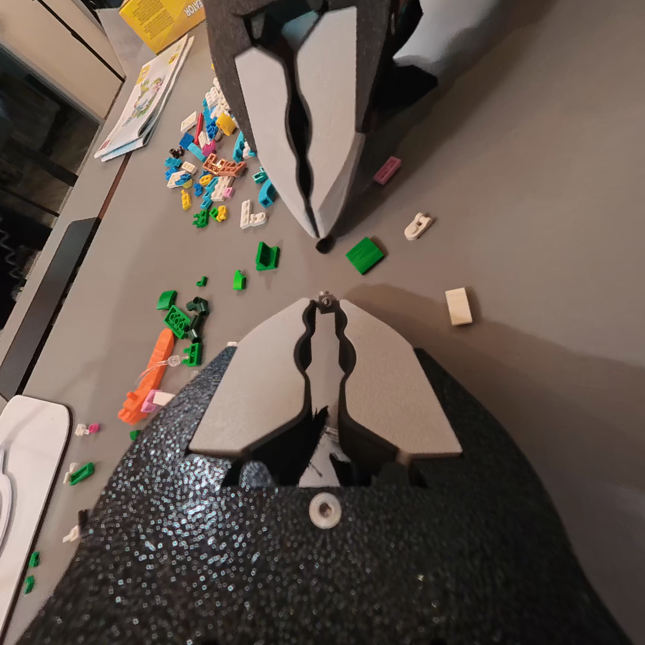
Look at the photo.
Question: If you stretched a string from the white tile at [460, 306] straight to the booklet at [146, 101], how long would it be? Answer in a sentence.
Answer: Measured point to point, the white tile at [460, 306] and the booklet at [146, 101] are 0.535 meters apart.

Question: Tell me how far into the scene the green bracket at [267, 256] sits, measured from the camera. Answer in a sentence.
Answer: Seen from the camera, the green bracket at [267, 256] lies at a depth of 0.189 meters.

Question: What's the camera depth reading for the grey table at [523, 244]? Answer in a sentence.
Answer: From the lens, the grey table at [523, 244] is about 0.120 meters away.

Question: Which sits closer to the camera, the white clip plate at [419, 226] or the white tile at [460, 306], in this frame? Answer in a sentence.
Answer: The white clip plate at [419, 226] and the white tile at [460, 306] differ in depth, and the closer of them is the white tile.

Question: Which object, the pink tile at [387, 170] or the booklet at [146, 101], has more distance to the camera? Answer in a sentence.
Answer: Comparing the pink tile at [387, 170] with the booklet at [146, 101], the object at greater depth is the booklet.

